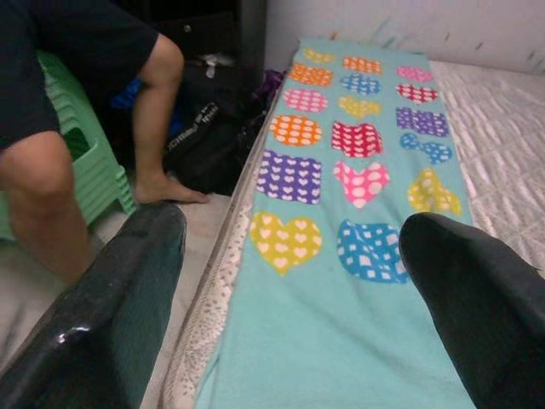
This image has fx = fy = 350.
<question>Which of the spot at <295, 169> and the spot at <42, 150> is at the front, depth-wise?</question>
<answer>the spot at <42, 150></answer>
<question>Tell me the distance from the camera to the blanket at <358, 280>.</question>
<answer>50.6 cm</answer>
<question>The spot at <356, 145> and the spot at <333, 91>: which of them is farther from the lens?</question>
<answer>the spot at <333, 91></answer>
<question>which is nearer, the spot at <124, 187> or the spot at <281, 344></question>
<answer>the spot at <281, 344></answer>
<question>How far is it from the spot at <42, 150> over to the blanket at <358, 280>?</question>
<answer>55.1 cm</answer>
